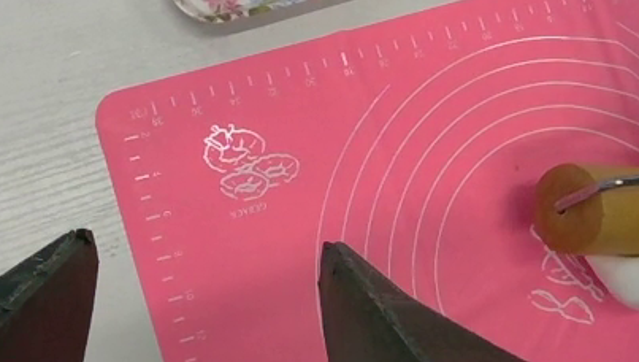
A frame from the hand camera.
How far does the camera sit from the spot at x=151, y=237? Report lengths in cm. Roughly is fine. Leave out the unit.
31
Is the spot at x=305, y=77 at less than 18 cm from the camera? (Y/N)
N.
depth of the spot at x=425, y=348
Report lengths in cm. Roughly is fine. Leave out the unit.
9
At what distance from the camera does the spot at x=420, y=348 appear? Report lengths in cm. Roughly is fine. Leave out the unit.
9
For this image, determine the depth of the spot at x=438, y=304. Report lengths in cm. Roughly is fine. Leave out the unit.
35
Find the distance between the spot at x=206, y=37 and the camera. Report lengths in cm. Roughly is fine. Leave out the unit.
33
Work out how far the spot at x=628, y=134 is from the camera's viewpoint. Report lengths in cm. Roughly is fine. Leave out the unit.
38
